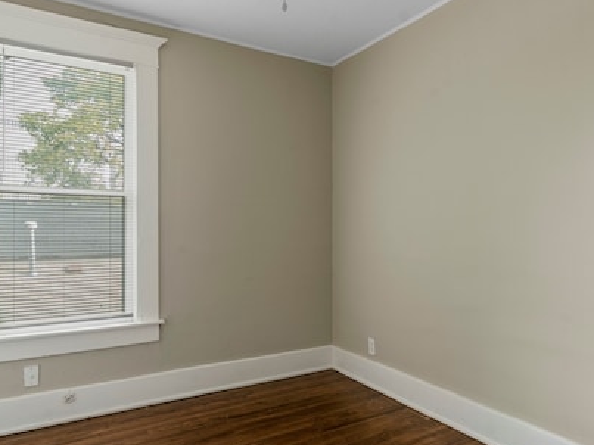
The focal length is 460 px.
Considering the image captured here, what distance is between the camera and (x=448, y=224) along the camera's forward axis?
285 centimetres

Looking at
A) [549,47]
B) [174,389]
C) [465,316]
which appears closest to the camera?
[549,47]

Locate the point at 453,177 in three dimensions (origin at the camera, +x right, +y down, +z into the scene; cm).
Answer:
(100, -29, 283)

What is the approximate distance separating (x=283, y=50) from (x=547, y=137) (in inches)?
92.3

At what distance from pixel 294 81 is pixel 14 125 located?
200 cm

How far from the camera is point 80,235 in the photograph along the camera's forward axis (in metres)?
3.29

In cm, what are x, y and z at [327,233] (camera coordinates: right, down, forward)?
(29, 10, 411)

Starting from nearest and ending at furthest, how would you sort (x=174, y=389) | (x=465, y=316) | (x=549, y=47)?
(x=549, y=47)
(x=465, y=316)
(x=174, y=389)

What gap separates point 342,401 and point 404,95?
2256 millimetres

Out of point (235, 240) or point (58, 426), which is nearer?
point (58, 426)

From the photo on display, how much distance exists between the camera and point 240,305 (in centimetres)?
372

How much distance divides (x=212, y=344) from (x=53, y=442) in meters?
1.13

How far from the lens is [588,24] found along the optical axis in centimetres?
204

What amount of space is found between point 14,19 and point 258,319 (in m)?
2.54

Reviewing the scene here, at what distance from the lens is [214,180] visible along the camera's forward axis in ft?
12.0

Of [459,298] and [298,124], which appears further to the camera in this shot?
[298,124]

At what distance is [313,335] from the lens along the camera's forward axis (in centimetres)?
401

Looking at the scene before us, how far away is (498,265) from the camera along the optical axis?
8.16 feet

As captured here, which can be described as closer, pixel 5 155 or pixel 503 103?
pixel 503 103

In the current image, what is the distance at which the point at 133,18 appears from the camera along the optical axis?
3.43 metres

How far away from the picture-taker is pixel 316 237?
405cm

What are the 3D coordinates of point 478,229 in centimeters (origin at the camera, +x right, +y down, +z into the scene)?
(109, 4, 263)

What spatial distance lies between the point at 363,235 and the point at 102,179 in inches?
76.0
